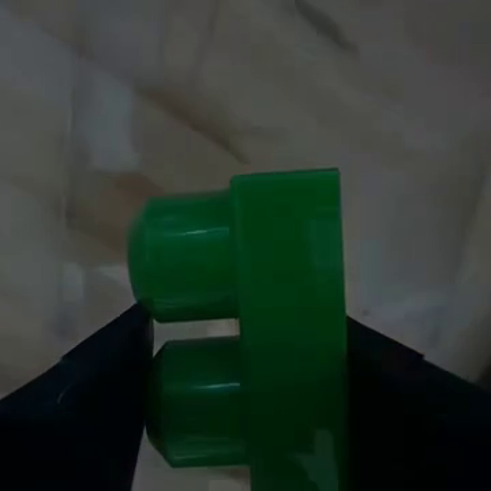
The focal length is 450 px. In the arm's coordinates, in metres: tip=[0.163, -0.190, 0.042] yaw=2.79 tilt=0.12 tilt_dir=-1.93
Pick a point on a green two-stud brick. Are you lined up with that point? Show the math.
Green two-stud brick: at (287, 321)
Spot straight below the gripper: (232, 324)
Offset right in the image ~ 0.006 m
Offset up in the image ~ 0.012 m
Image right, in the arm's axes = (cos(yaw), sin(yaw)) = (cos(2.79), sin(2.79)) = (-0.939, 0.344)
Image up, in the arm's axes = (-sin(yaw), cos(yaw)) = (-0.344, -0.939)
Move = offset right * image right + offset up * image up = 0.006 * (-0.939, 0.344) + 0.012 * (-0.344, -0.939) = (-0.010, -0.009) m
Goal = tip + move = (0.163, -0.190) + (-0.010, -0.009) = (0.153, -0.199) m
Length of the move = sqrt((-0.010)**2 + (-0.009)**2) = 0.013 m
Lined up (within 0.02 m)? 0.013 < 0.02, so yes
